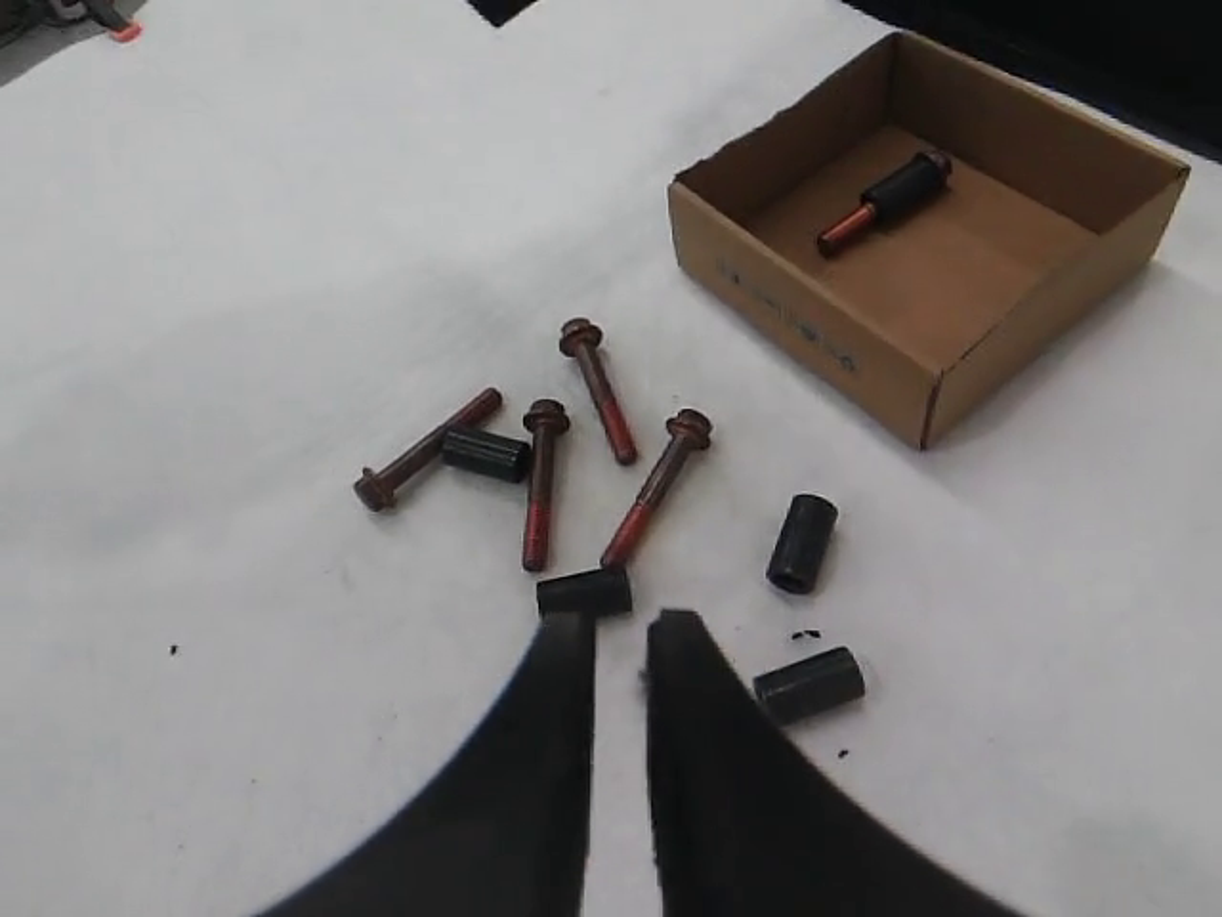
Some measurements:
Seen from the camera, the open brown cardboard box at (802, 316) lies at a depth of 15.0 in.
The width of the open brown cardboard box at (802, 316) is 6.3 in.
